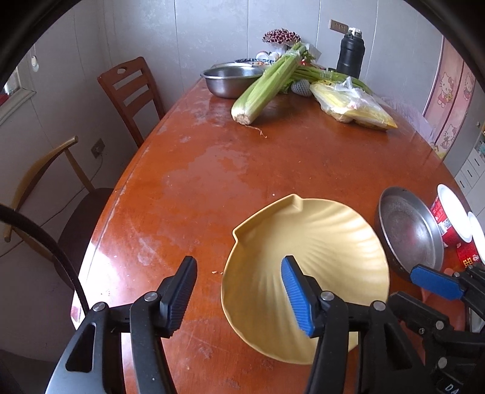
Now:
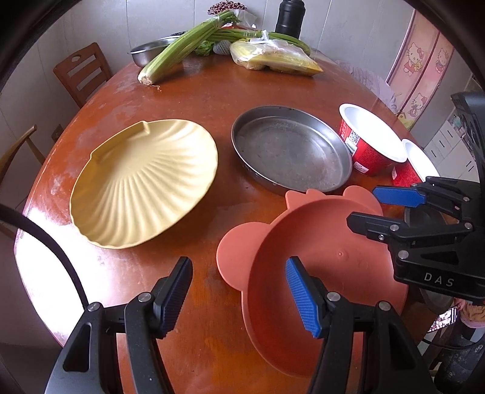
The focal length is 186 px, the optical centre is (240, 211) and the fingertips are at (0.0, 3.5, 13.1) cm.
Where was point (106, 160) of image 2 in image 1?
[251, 241]
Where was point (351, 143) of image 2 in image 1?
[443, 228]
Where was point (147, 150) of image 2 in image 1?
[298, 232]
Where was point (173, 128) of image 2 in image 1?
[328, 210]
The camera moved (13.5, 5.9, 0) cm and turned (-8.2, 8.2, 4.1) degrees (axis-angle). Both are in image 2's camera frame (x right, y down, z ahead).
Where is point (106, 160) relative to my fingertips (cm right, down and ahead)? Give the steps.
Same point in image 1: (251, 241)
Lens distortion: too large to triangulate
Depth ≈ 16.1 cm
Right of the camera ≈ -14.8 cm
Down from the camera ≈ -5.6 cm
From the fingertips = (right, down, depth) - fingertips = (-14.8, -5.6, 16.1) - (0.0, 3.5, 13.1) = (-14.8, -9.1, 3.0) cm
Is that point where the fingertips would close? no
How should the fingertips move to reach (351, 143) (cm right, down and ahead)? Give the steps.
Same point in image 1: (443, 228)
Lens distortion: too large to triangulate
Depth ≈ 17.9 cm
Right of the camera ≈ 12.9 cm
Down from the camera ≈ -7.9 cm
From the fingertips = (right, down, depth) - fingertips = (12.9, -7.9, 17.9) - (0.0, 3.5, 13.1) = (12.9, -11.4, 4.8) cm
Is that point where the fingertips would close? no
